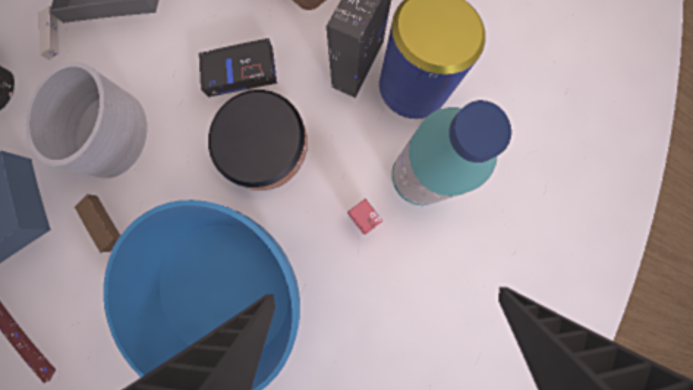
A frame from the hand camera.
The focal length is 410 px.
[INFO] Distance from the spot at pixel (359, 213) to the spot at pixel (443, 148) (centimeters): 11.3 centimeters
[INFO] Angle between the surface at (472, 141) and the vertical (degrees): 89 deg
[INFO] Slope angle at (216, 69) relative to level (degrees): 0 deg
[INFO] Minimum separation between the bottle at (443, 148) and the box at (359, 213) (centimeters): 2.9 centimeters
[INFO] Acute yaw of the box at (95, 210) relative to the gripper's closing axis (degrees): 52 deg
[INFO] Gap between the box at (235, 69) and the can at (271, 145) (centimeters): 1.3 centimeters
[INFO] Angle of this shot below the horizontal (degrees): 85 deg
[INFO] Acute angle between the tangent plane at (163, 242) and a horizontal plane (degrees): 72 deg
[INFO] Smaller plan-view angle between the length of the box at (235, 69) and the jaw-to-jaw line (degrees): 9 deg
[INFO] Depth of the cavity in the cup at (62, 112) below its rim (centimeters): 7.9 centimeters
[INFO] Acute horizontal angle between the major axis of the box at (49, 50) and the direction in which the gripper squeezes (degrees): 70 deg
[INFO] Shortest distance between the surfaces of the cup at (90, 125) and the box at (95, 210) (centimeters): 1.8 centimeters
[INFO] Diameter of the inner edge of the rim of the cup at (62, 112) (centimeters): 8.2 centimeters
